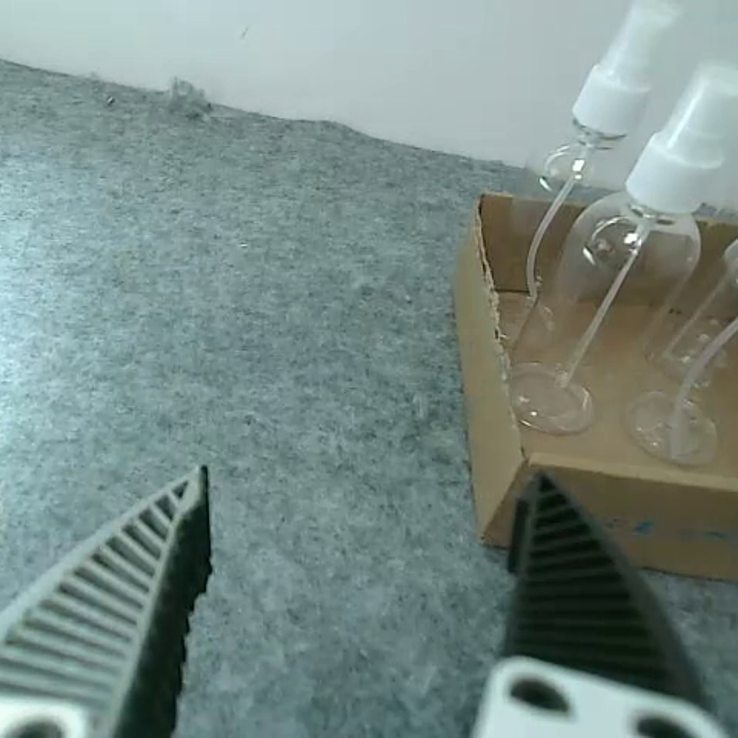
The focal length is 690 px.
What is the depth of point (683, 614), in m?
0.24
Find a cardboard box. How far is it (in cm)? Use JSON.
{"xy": [703, 521], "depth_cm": 22.1}
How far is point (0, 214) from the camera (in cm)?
37.0
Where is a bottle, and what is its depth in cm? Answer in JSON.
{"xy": [631, 249], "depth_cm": 23.4}
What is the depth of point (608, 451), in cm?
28.7
